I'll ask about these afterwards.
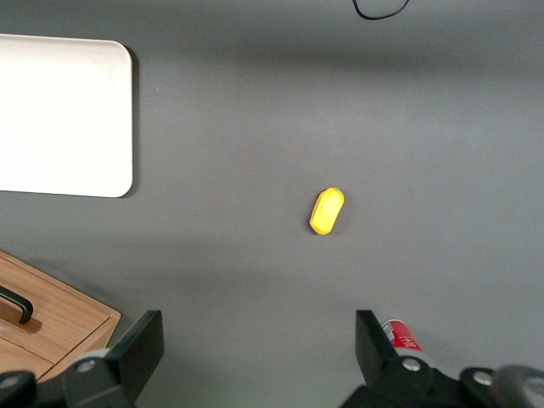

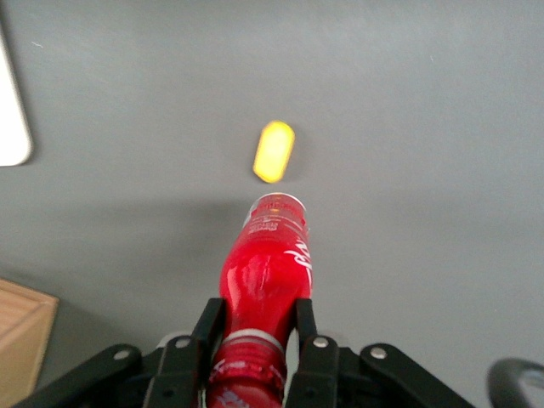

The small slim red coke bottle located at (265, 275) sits 0.146 metres from the camera.
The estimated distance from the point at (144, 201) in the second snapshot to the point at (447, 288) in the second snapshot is 0.516 metres.
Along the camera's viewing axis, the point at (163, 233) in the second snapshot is 0.513 metres out.
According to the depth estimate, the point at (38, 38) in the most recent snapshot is 0.430 metres from the camera.
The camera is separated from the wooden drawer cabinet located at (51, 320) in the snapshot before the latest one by 0.535 metres.
